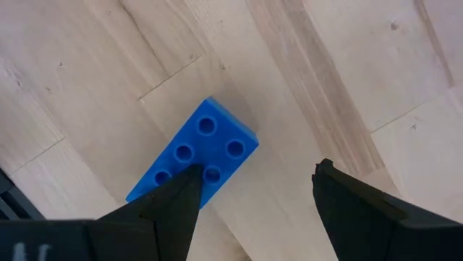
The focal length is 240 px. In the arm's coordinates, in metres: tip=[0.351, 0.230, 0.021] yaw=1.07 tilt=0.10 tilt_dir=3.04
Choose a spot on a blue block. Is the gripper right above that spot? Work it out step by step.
Blue block: pixel (214, 142)
Where the gripper would land: (254, 160)
Error right in the image: about -0.018 m
Error up in the image: about 0.015 m
Image right, in the arm's axes = (cos(yaw), sin(yaw)) = (cos(1.07), sin(1.07)) = (0.480, 0.877)
Image up, in the arm's axes = (-sin(yaw), cos(yaw)) = (-0.877, 0.480)
Move = error right * image right + error up * image up = -0.018 * (0.480, 0.877) + 0.015 * (-0.877, 0.480) = (-0.022, -0.009) m
Goal = tip + move = (0.351, 0.230) + (-0.022, -0.009) = (0.329, 0.221) m
Distance to move = sqrt((-0.022)^2 + (-0.009)^2) = 0.024 m
Lined up (within 0.02 m)? 0.024 >= 0.02, so no
